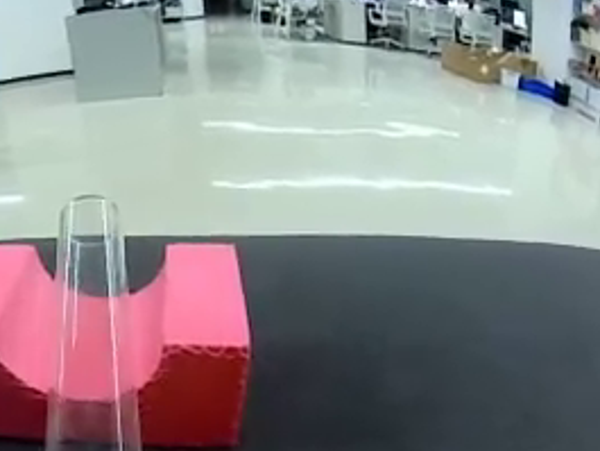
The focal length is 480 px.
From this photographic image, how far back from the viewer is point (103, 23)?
10.423ft

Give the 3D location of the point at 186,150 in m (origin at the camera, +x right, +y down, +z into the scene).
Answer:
(-0.595, -0.411, 2.549)

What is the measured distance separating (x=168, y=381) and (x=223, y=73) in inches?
171.31

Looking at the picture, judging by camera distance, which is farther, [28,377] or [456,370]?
[456,370]

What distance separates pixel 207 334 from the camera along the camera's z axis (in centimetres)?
10.0

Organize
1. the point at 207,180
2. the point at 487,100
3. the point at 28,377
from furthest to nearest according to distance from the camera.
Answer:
the point at 487,100 → the point at 207,180 → the point at 28,377

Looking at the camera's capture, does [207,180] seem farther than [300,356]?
Yes

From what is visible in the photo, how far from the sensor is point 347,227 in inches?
77.72

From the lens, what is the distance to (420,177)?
2.561 m

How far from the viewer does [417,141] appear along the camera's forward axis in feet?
10.191

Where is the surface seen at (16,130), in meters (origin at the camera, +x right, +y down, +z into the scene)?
(-1.871, -0.735, 2.858)

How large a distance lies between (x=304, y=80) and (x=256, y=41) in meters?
1.805

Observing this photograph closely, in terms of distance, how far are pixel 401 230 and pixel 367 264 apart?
1.867 m

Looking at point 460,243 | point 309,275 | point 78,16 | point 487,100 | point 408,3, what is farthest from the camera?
point 408,3

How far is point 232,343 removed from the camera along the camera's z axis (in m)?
0.099

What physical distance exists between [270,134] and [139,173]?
925 mm

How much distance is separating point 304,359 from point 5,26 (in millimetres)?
5168

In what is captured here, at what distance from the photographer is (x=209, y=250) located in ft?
0.420

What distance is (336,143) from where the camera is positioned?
2.854 meters

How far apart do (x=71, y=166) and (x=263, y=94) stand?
5.887 feet

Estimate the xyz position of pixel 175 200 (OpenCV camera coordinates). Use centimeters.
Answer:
(-53.2, -11.0, 202.6)

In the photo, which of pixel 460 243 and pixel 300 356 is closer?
pixel 300 356

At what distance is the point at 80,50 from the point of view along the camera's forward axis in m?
3.221
